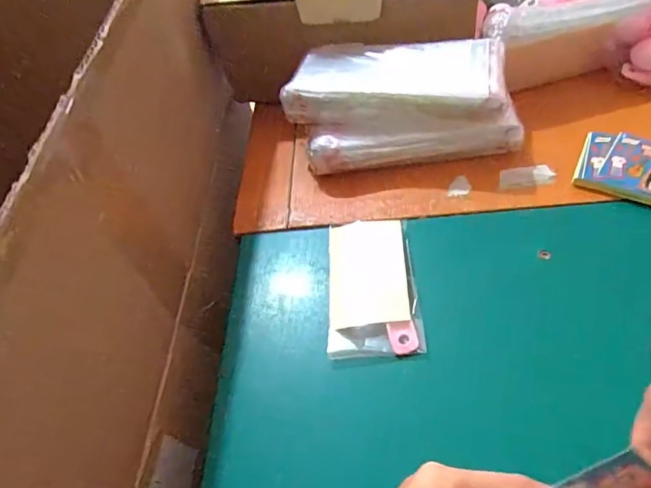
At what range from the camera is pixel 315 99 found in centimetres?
41.8

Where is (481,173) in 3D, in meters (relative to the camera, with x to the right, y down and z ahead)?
(0.146, -0.066, 0.423)

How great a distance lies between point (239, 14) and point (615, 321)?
43.1 cm

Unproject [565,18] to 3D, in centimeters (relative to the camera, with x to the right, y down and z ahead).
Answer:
(21.9, -20.7, 40.7)

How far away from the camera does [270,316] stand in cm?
37.6

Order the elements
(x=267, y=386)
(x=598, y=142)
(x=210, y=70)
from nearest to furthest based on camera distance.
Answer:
(x=267, y=386), (x=598, y=142), (x=210, y=70)

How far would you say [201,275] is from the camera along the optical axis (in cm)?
44.5

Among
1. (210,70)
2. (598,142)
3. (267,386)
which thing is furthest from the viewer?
(210,70)

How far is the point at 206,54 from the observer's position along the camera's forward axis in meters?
0.473

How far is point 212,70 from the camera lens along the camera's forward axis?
0.482 meters

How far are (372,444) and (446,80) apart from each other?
29.6 centimetres

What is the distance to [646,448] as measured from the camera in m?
0.173

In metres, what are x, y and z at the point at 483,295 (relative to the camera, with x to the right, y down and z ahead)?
(0.126, 0.041, 0.360)

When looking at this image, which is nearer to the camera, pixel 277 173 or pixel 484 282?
pixel 484 282

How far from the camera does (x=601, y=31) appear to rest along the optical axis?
46.1 centimetres

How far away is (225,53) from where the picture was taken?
481 millimetres

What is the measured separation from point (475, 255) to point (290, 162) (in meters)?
0.209

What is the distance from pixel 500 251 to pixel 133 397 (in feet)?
0.969

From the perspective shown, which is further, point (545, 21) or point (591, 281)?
point (545, 21)

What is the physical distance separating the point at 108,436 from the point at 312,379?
0.132 metres

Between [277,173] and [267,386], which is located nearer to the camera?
[267,386]

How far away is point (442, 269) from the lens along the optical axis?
1.225 feet
